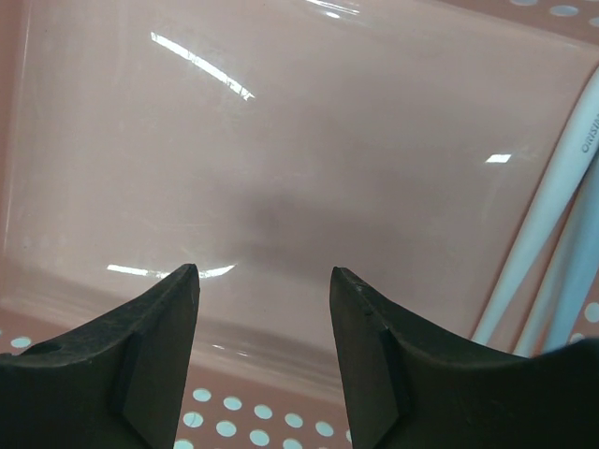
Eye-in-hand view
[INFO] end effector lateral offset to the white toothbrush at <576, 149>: 0.128 meters right
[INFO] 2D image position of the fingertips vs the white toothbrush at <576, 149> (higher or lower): lower
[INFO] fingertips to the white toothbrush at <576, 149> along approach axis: 0.047 meters
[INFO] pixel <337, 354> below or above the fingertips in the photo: below
